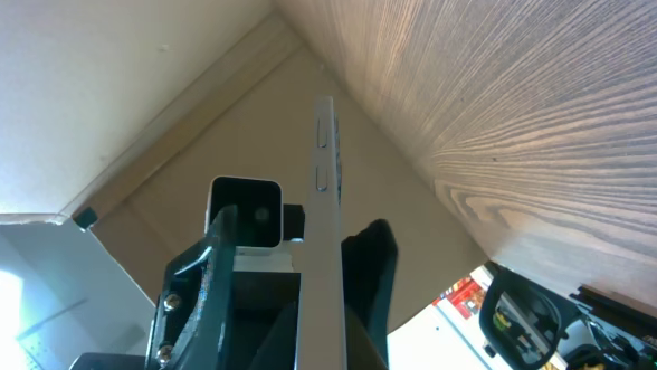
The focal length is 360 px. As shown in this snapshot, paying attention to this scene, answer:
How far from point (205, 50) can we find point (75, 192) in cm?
50.0

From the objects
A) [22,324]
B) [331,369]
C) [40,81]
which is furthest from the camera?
[22,324]

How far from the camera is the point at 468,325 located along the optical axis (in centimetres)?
218.4

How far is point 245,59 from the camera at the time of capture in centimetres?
90.2

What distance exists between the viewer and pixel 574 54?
0.194 metres

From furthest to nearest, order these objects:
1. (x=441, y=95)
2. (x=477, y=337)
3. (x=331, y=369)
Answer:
(x=477, y=337) > (x=441, y=95) > (x=331, y=369)

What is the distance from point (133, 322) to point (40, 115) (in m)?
1.688

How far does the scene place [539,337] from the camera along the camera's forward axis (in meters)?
1.630

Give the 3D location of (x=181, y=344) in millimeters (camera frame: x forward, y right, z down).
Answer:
(119, -49, 53)

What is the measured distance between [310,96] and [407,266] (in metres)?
0.468

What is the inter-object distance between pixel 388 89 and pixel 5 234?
2.121m

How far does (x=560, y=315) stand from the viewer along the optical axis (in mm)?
1609

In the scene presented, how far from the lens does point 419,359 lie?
2212mm

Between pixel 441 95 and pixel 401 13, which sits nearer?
pixel 401 13

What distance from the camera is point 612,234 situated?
29.7 centimetres

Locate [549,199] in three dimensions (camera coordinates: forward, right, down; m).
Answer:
(0.350, 0.211, 0.014)

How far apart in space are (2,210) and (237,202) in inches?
33.61

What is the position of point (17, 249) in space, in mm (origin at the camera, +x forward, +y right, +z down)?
(1751, -1554, 324)

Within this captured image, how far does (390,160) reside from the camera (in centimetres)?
85.4

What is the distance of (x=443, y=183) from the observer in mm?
690

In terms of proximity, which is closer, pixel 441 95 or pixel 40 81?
pixel 441 95

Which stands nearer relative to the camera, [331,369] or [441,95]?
[331,369]
